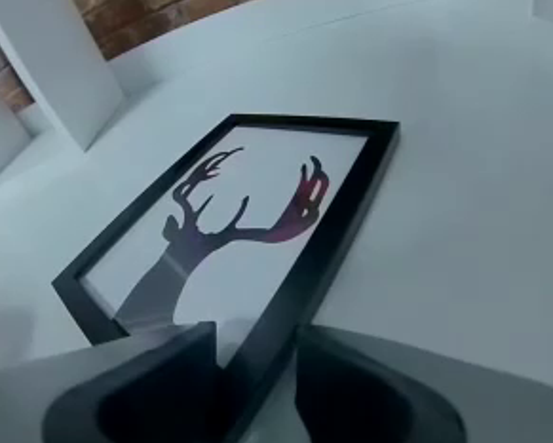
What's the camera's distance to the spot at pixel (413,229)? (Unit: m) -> 0.143 m
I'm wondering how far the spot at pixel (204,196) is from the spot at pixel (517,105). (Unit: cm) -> 25.0 cm
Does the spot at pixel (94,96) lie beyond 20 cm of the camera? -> Yes
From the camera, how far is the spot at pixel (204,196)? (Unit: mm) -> 180 mm
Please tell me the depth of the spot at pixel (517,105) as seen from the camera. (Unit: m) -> 0.178 m
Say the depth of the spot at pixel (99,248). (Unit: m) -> 0.173 m
